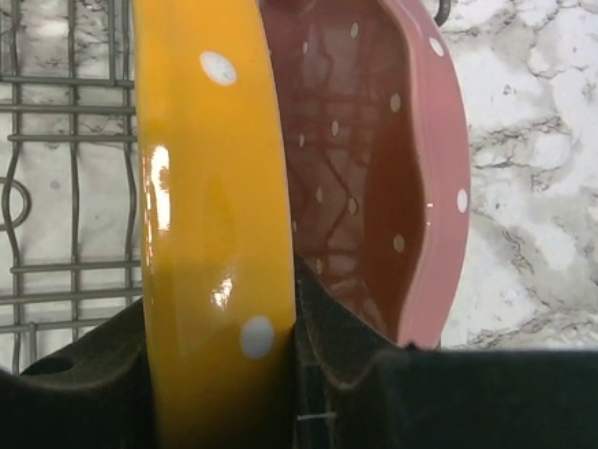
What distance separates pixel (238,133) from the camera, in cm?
8.6 cm, roughly.
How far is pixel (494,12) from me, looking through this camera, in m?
Around 0.386 m.
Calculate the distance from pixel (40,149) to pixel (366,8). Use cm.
It comes to 19.4 cm.
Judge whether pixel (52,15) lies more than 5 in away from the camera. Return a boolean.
True
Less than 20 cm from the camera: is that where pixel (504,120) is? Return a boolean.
False
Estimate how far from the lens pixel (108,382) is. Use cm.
6.2 cm, roughly.
